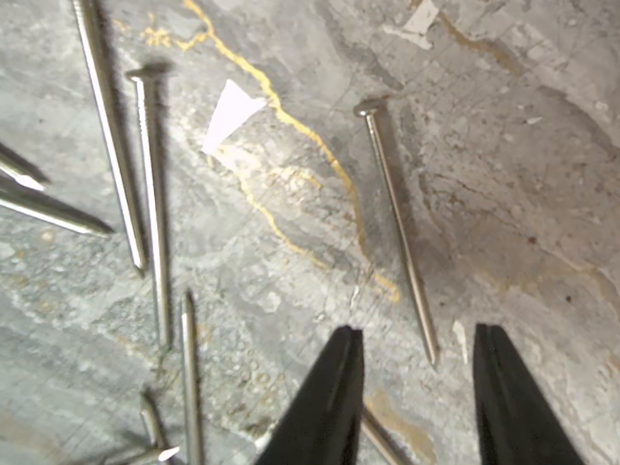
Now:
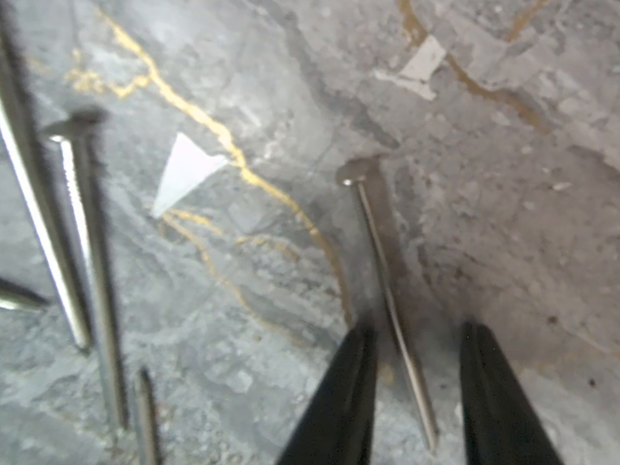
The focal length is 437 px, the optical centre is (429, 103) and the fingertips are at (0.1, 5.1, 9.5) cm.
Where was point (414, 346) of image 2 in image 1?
[417, 265]
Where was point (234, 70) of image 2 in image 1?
[273, 27]
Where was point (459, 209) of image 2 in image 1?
[452, 141]
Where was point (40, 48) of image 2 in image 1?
[123, 11]
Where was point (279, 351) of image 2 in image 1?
[303, 272]
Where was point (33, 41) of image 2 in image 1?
[118, 5]
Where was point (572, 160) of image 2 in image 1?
[541, 98]
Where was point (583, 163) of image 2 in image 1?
[550, 101]
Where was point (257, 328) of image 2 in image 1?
[285, 251]
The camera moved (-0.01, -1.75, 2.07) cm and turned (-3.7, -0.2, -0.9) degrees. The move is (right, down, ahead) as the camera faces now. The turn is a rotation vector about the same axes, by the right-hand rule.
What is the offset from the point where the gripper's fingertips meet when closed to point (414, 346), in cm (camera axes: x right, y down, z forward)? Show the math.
In image 1: (417, 265)
Lens distortion: small
Without the rotation = (417, 265) rotated by (3.7, 0.2, 0.9) degrees = (416, 233)
Shift in y = 233 - 346 = -113 px
Pixels from centre = 233 - 103 = 130 px
Depth = (focal length * move down - pixels from centre * move ahead) / shift = (437 * (-1.75) - 130 * 2.07) / (-113) = (-764.75 - 269.1) / (-113) = -1033.85 / (-113) = 9.1 cm
Right of the camera: about -0.3 cm
Down from the camera: about 4.7 cm
From the fingertips = (right, down, depth) - fingertips = (-0.3, 4.7, 9.1) - (0.1, 5.1, 9.5) = (-0.4, -0.4, -0.4) cm
Is that point where the fingertips would close? yes
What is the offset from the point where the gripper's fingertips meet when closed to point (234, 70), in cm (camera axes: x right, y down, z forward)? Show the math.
In image 1: (273, 27)
Lens distortion: small
Without the rotation = (273, 27) rotated by (3.7, 0.2, 0.9) degrees = (274, -5)
Shift in y = -5 - 70 = -75 px
Pixels from centre = -5 - 103 = -108 px
Depth = (focal length * move down - pixels from centre * move ahead) / shift = (437 * (-1.75) - (-108) * 2.07) / (-75) = (-764.75 - (-223.56)) / (-75) = -541.19 / (-75) = 7.2 cm
Right of the camera = (x - centre x) * depth / focal length = (234 - 429) * 7.2 / 437 = -3.2 cm
Down from the camera = (y - centre y) * depth / focal length = (70 - 103) * 7.2 / 437 = -0.5 cm
From the fingertips = (right, down, depth) - fingertips = (-3.2, -0.5, 7.2) - (0.1, 5.1, 9.5) = (-3.3, -5.6, -2.3) cm
Is that point where the fingertips would close? no
